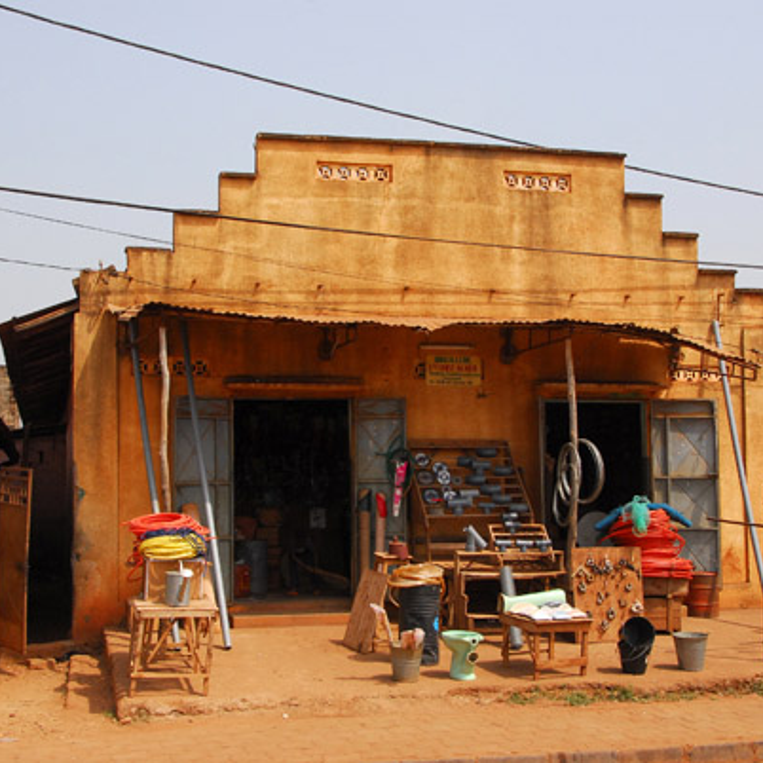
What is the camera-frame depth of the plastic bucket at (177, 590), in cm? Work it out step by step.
Edge pixels: (179, 569), (179, 606)
Real span parallel to the image plane ≈ 33.2 cm
Apparent span = 606 − 569 = 37 px
Focal length ≈ 1040 px
Distance = focal length × real span / apparent span = 1040 × 33.2 / 37 = 933.2 cm
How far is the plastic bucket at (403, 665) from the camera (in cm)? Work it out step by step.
Edge pixels: (405, 648), (405, 683)
Real span parallel to the image plane ≈ 32.1 cm
Apparent span = 683 − 648 = 35 px
Distance = focal length × real span / apparent span = 1040 × 32.1 / 35 = 953.8 cm
